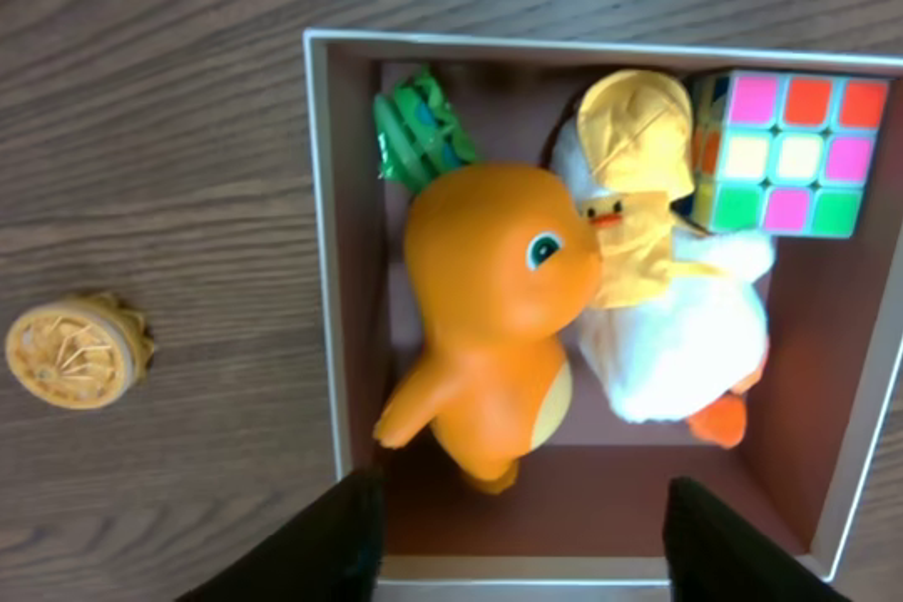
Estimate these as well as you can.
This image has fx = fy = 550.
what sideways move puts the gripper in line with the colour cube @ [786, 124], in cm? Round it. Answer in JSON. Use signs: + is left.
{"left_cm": -9}

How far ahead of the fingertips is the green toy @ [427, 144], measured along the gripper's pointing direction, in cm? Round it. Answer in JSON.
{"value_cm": 13}

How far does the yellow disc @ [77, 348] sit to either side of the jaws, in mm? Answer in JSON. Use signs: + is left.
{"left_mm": 201}

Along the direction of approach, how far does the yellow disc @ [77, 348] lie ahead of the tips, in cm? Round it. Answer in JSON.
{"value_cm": 14}

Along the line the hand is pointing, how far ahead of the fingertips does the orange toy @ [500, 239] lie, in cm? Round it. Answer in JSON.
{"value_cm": 8}

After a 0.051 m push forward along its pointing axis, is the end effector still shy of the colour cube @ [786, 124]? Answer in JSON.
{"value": true}

